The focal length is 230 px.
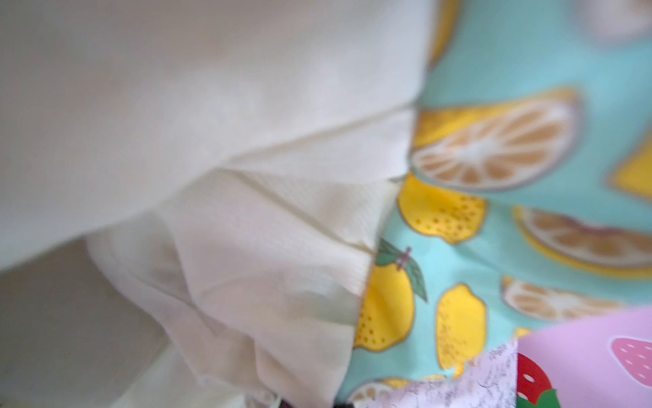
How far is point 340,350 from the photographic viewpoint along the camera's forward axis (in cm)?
8.6

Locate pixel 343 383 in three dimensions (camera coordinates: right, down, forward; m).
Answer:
(0.009, 0.062, 0.087)

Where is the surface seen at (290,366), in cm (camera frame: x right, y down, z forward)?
(-1.0, 5.0, 7.8)

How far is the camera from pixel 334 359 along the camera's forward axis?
8.1 cm

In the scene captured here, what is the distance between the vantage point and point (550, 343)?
451mm

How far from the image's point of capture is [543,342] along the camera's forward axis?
45.7cm

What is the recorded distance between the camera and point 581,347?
422 millimetres

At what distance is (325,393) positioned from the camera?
0.068 m

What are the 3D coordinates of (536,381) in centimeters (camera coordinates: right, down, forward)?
(43.1, 31.5, 44.7)

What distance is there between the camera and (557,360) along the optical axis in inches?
17.22

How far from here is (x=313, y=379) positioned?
2.83 inches

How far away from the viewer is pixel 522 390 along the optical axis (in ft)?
1.489
